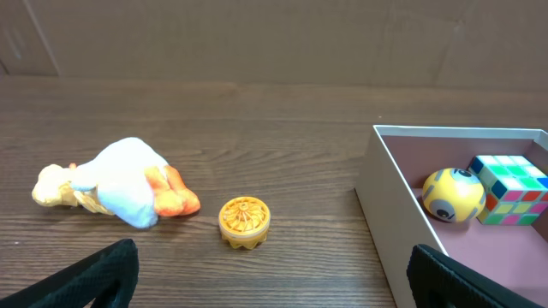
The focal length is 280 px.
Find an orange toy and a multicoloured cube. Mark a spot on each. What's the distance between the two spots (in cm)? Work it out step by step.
Orange toy: at (244, 214), depth ≈ 27.8 cm
Multicoloured cube: at (515, 180), depth ≈ 28.3 cm
Offset in the image plane ≈ 28.0 cm
Depth offset = 28.3 − 27.8 = 0.5 cm
Straight-line distance = √(offset in the image plane² + depth offset²) = √(28.0² + 0.5²) = 28.0 cm
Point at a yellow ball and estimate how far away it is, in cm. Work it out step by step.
Position in the image: (454, 192)
Opposite edges: (454, 168), (454, 222)
Span in pixels = 222 − 168 = 54 px
Actual span ≈ 5.5 cm
Distance from the camera = focal length × actual span / span in pixels = 280 × 5.5 / 54 = 28.5 cm
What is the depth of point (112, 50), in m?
0.555
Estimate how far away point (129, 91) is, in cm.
54.6
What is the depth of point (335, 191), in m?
0.344
